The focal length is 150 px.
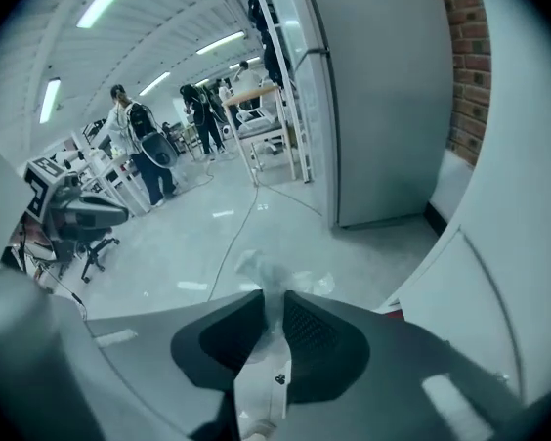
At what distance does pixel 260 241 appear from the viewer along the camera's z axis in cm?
77.8

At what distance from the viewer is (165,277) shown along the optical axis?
73.9cm

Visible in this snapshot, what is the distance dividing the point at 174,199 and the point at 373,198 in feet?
6.385

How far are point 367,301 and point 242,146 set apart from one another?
1.158m

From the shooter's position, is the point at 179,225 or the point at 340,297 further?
the point at 179,225

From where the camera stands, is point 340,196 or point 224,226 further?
point 224,226

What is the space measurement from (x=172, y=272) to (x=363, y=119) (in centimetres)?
114.9

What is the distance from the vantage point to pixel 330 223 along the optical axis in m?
0.646

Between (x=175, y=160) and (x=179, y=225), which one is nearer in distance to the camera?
(x=179, y=225)

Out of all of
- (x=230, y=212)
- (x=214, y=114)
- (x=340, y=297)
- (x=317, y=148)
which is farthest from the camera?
(x=214, y=114)

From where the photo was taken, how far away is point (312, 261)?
0.616 m

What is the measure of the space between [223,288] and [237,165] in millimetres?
1557

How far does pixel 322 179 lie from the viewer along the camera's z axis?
0.563 metres

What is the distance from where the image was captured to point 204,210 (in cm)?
117.1

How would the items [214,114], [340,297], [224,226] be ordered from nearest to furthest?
[340,297], [224,226], [214,114]

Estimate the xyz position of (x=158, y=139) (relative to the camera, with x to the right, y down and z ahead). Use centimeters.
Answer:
(-133.0, -92.6, 130.4)

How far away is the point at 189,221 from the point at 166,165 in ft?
3.021

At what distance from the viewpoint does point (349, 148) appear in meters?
0.424

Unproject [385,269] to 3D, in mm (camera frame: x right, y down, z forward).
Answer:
(437, 195, 494)

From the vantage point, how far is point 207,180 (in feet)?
5.567

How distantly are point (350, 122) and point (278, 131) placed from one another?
660mm

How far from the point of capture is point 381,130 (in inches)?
14.62

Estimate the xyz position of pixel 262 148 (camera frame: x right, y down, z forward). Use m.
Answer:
(-0.186, -1.016, 1.954)
